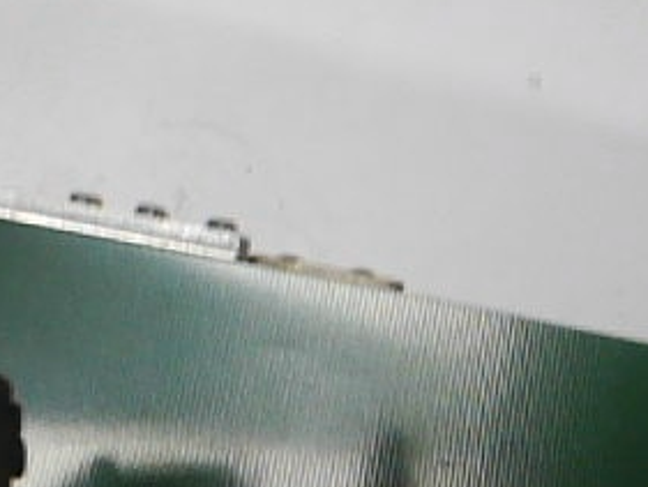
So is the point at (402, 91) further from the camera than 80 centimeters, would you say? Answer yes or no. no
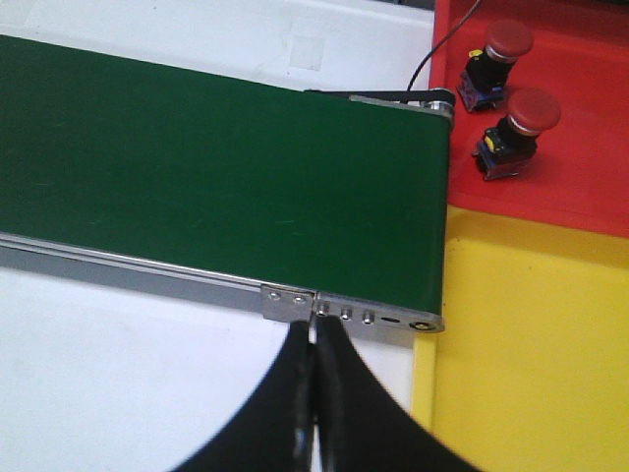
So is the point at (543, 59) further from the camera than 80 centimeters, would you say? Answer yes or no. no
